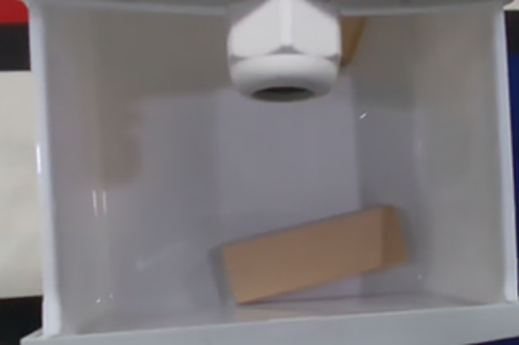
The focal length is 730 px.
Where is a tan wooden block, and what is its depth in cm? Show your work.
Position in the image: (315, 255)
Endpoints: (225, 277), (402, 232)
Size in the image = sqrt((402 - 225)**2 + (277 - 232)**2) = 183 px
True size ~ 8.1 cm
Distance from the camera = focal length * true size / size in the image = 730 * 8.1 / 183 = 32.3 cm
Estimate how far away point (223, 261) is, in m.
0.323
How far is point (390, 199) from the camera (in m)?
0.334
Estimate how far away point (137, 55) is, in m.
0.322
